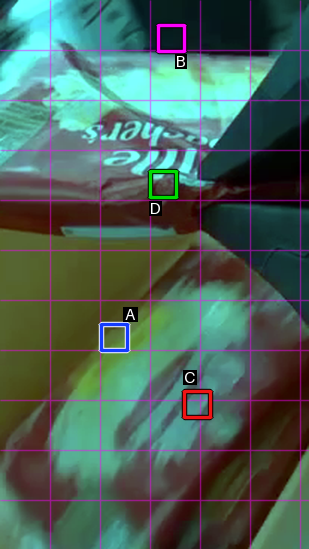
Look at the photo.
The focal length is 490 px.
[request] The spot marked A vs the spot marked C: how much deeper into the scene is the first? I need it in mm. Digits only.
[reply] 61
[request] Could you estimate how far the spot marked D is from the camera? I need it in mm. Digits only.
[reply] 101
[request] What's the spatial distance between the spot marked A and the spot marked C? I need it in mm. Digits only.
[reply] 77
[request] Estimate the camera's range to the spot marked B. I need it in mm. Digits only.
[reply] 2153
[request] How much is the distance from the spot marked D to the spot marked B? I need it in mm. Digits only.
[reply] 2319
